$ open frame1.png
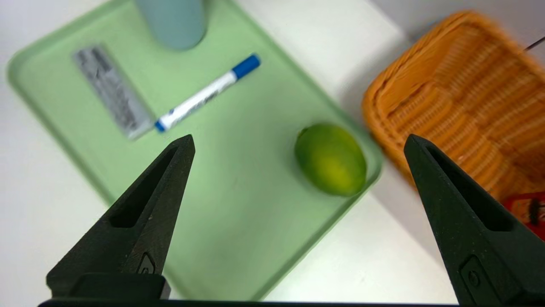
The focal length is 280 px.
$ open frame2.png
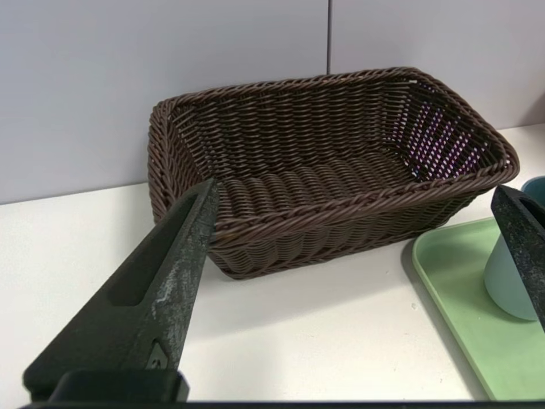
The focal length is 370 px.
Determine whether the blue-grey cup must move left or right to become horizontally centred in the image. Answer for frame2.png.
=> Left.
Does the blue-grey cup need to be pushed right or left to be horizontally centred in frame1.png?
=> Right.
